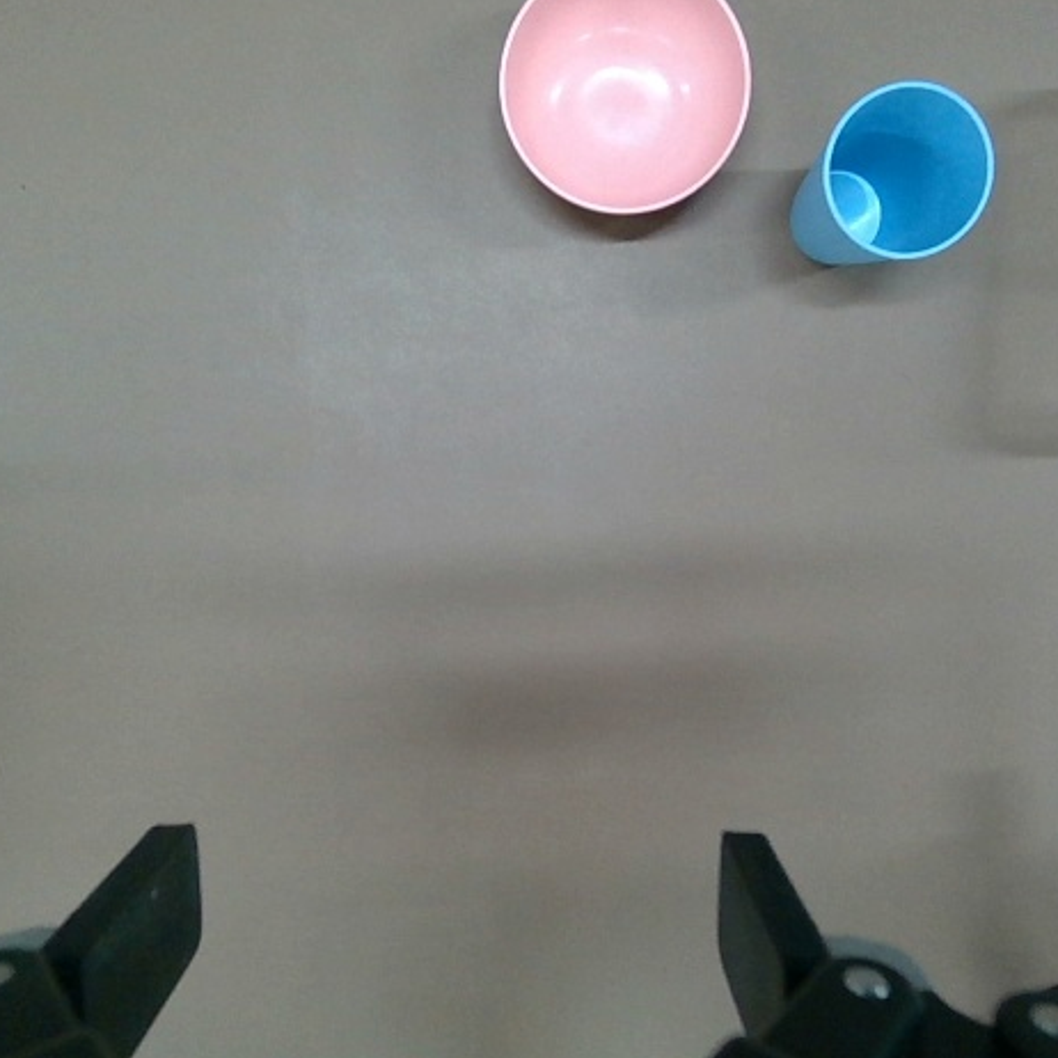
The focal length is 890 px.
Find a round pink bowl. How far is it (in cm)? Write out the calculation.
Pixel: (624, 67)
Opposite edges: (500, 95), (749, 95)
Apparent span = 749 - 500 = 249 px
Real span ≈ 13.6 cm
Depth = focal length × real span / apparent span = 890 × 13.6 / 249 = 48.6 cm
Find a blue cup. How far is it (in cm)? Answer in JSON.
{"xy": [898, 182], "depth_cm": 50.0}
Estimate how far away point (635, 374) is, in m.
0.55
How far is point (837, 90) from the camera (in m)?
0.53
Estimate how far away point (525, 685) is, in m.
0.57
